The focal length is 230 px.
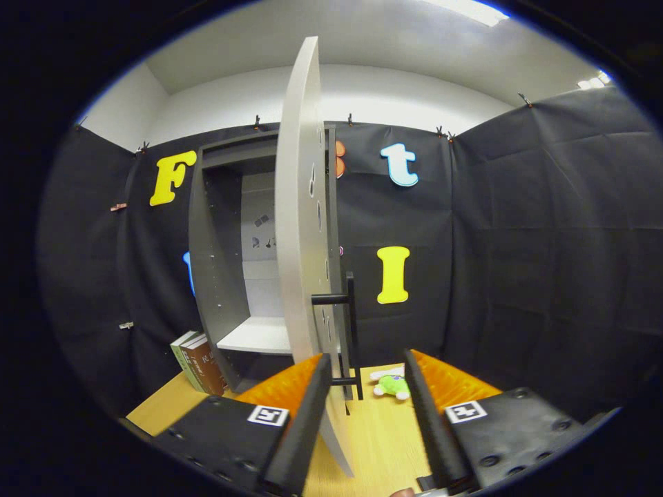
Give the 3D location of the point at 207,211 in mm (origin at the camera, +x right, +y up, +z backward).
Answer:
(-370, 126, -592)

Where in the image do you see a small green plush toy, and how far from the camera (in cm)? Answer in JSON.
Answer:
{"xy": [394, 384], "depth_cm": 55.9}

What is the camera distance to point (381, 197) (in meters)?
0.88

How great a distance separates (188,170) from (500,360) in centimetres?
164.6

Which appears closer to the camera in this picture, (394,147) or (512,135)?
(512,135)

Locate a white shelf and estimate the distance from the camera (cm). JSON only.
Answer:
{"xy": [258, 335], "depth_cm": 60.0}

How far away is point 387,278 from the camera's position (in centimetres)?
88.2

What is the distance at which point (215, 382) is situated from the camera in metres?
0.60

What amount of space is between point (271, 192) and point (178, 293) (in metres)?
0.67

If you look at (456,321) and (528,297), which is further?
(456,321)

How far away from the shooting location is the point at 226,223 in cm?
71.0

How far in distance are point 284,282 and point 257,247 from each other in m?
0.72

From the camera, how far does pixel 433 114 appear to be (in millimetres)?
906

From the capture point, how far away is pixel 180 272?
2.810 ft

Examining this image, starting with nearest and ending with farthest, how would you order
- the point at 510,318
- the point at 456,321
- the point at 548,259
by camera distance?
1. the point at 548,259
2. the point at 510,318
3. the point at 456,321

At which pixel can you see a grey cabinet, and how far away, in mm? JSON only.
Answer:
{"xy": [217, 261], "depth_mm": 631}

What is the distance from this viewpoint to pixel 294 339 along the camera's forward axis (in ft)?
0.41

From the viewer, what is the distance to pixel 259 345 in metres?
0.52

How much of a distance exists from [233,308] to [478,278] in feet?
3.02

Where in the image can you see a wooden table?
(375,442)

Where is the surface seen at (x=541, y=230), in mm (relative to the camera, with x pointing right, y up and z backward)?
(647, 78, -479)
